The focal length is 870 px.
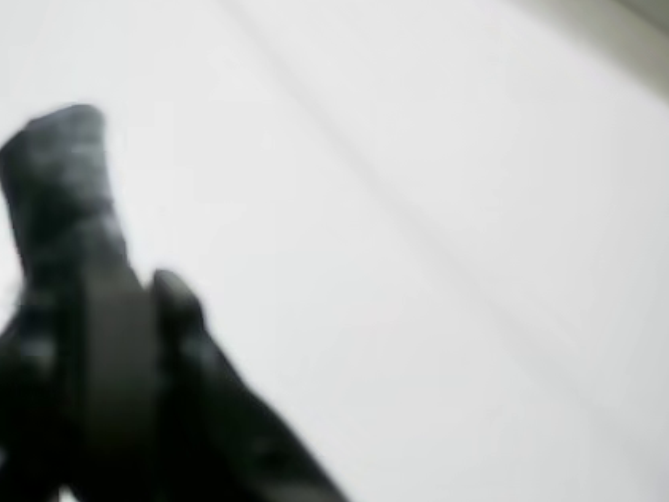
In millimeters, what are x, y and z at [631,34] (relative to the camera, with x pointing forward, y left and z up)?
(598, -165, 123)

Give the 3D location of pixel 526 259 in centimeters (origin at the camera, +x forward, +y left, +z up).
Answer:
(43.6, -8.3, -0.6)

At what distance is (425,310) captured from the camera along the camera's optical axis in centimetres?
38.0

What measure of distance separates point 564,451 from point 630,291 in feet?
0.37

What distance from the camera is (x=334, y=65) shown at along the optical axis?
422 mm

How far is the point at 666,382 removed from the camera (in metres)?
0.45

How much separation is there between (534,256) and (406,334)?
9.9 cm

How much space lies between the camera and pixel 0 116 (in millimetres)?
301

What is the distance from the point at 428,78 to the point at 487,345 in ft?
0.46

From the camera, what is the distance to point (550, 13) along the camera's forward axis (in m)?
0.56

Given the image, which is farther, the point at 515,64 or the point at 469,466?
the point at 515,64

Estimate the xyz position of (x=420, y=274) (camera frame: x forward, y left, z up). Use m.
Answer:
(0.389, -0.033, -0.011)

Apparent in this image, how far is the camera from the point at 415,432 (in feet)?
1.13

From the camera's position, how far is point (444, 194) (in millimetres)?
422

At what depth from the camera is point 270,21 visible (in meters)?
0.41

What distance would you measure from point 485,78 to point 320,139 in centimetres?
12.8

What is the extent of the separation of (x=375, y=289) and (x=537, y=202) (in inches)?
4.92

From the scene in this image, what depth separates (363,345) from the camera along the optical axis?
1.149 ft

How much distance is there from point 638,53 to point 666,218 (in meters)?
0.12

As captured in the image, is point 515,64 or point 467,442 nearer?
point 467,442
